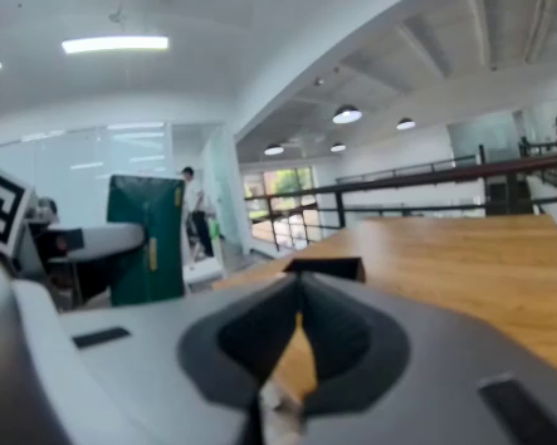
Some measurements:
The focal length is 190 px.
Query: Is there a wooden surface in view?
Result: Yes, there is a wooden surface on the right.
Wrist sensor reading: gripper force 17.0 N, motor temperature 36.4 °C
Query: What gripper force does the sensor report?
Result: The reported gripper force is 17.0 N.
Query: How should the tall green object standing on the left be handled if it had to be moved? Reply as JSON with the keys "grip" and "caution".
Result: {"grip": "hold it firmly on both sides and keep it upright", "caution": "check its weight first and move it slowly so it does not tip over"}
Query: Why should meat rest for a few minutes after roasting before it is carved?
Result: Resting helps the meat hold on to its juices, so less runs out when it is cut.
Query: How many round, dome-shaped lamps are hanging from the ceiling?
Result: Four lamps
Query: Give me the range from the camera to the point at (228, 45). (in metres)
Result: About 2.32 meters.
